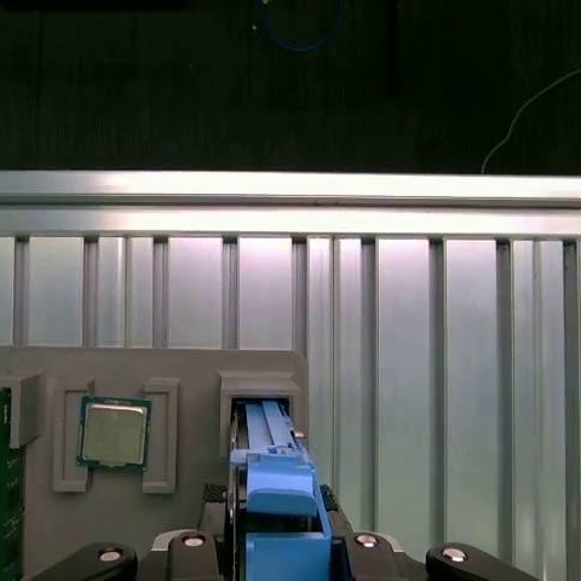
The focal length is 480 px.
* **width of the processor chip located at <114, 431>:** 3.6 centimetres
* **farther of the blue carrier located at <274, 478> and the green memory stick located at <5, 483>:** The green memory stick
* **dist the green memory stick located at <5, 483> to the processor chip located at <114, 431>:** 6.0 centimetres
